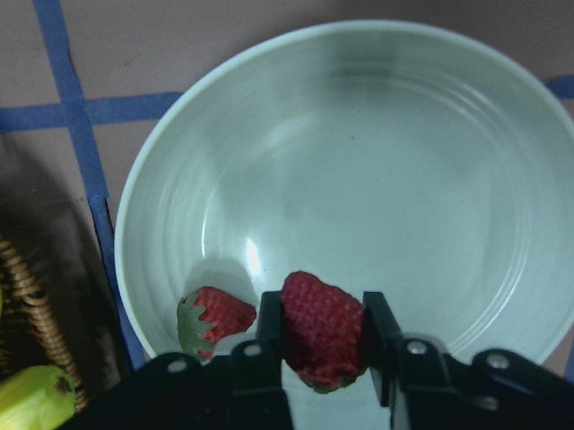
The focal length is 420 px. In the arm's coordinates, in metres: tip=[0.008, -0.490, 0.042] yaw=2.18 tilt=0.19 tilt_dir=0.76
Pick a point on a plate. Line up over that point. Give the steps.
Plate: pixel (387, 157)
Spot straight below the gripper: (324, 315)
Error right in the picture: about 0.028 m
Error up in the picture: about 0.051 m
Picture right, in the arm's axes = (cos(yaw), sin(yaw)) = (cos(2.18), sin(2.18)) = (-0.572, 0.820)
Picture up, in the arm's axes = (-sin(yaw), cos(yaw)) = (-0.820, -0.572)
Move = error right * picture right + error up * picture up = 0.028 * (-0.572, 0.820) + 0.051 * (-0.820, -0.572) = (-0.058, -0.006) m
New position = tip + move = (0.008, -0.490) + (-0.058, -0.006) = (-0.050, -0.496) m
Distance to move = sqrt((-0.058)^2 + (-0.006)^2) = 0.058 m
Already lined up (within 0.02 m)? 0.058 >= 0.02, so no
